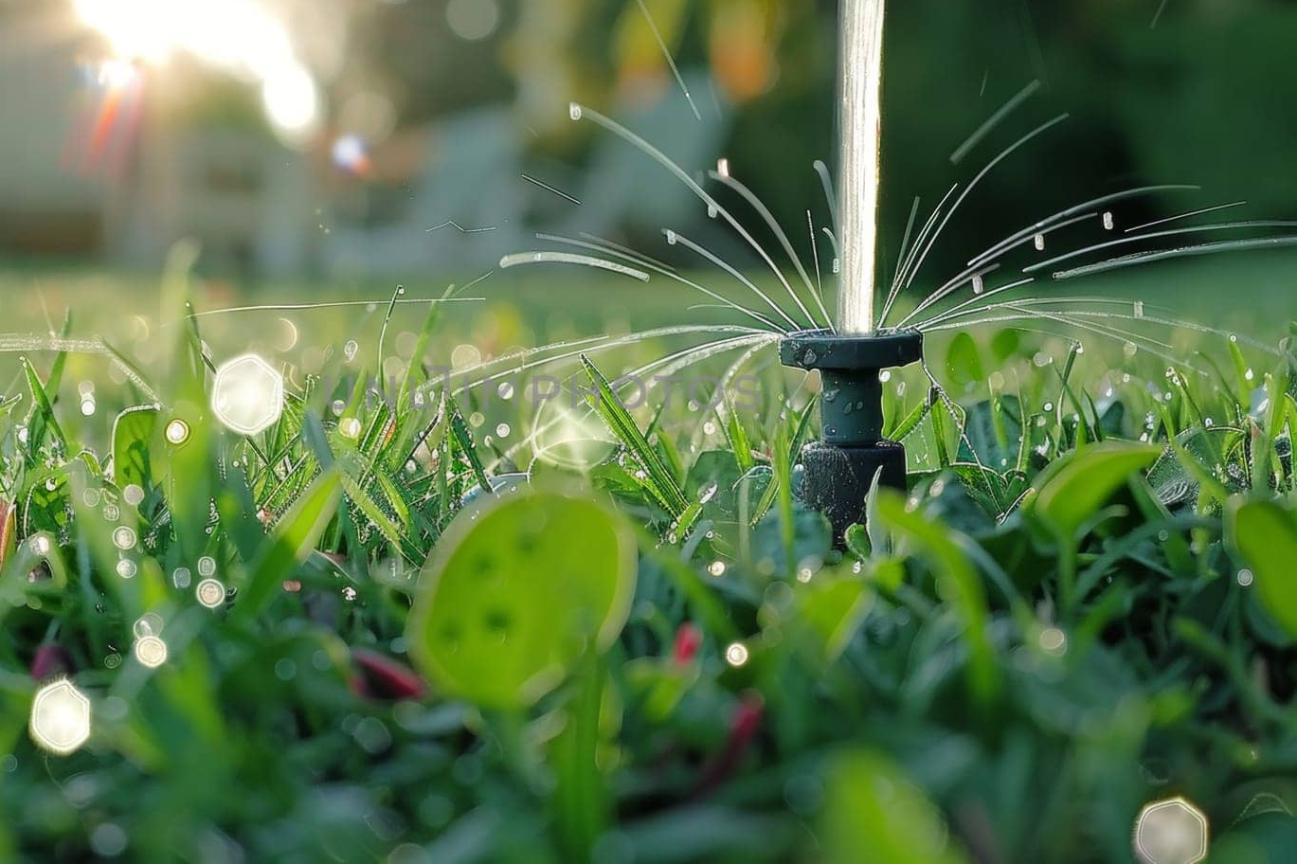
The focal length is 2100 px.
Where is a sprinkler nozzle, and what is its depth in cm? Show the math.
Position in the image: (850, 419)
Edge pixels: (841, 546), (855, 335)
Span in the image = √((855 - 841)² + (546 - 335)²) = 211 px
Actual span ≈ 5.9 cm
Depth = focal length · actual span / span in the image = 2100 · 5.9 / 211 = 58.7 cm
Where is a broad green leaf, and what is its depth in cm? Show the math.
Position in the image: (520, 596)
Edge pixels: (425, 675), (617, 517)
Span in the image = √((617 - 425)² + (675 - 517)²) = 249 px
Actual span ≈ 5.1 cm
Depth = focal length · actual span / span in the image = 2100 · 5.1 / 249 = 43.0 cm
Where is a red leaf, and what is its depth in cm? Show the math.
Position in the image: (732, 743)
Edge pixels: (702, 796), (759, 694)
Span in the image = √((759 - 702)² + (796 - 694)²) = 117 px
Actual span ≈ 2.4 cm
Depth = focal length · actual span / span in the image = 2100 · 2.4 / 117 = 43.1 cm
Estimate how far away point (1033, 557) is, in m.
0.512
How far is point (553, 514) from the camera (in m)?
0.428
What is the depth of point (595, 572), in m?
0.431
